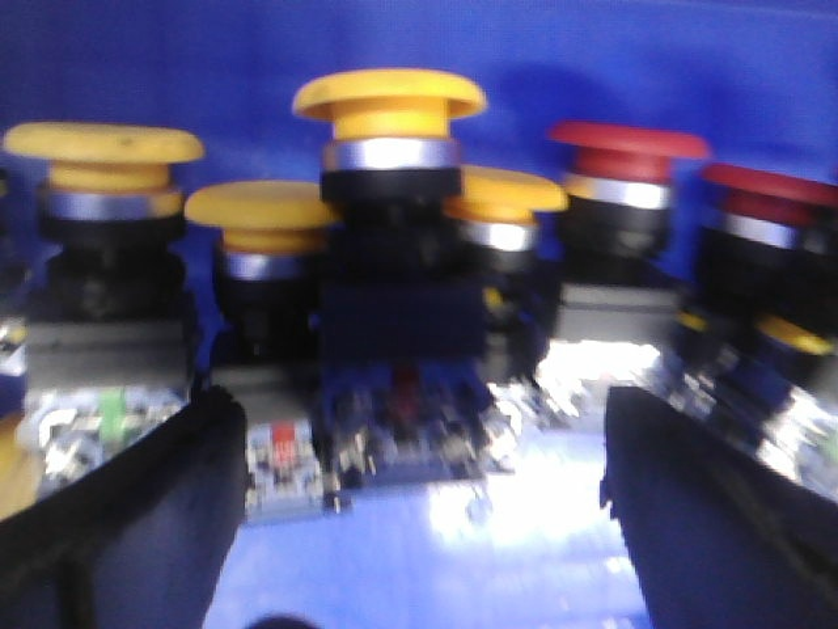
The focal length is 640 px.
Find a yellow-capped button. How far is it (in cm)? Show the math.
Position in the image: (388, 101)
Opposite edges: (292, 106), (485, 100)
Apparent size = sqrt((485 - 292)^2 + (106 - 100)^2) = 193 px
True size ≈ 3.9 cm
Depth = focal length * true size / apparent size = 640 * 3.9 / 193 = 12.9 cm
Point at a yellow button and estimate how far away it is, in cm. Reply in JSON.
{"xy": [499, 195], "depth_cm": 14.6}
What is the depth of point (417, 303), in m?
0.12
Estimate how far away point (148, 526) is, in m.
0.07
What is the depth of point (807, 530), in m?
0.07
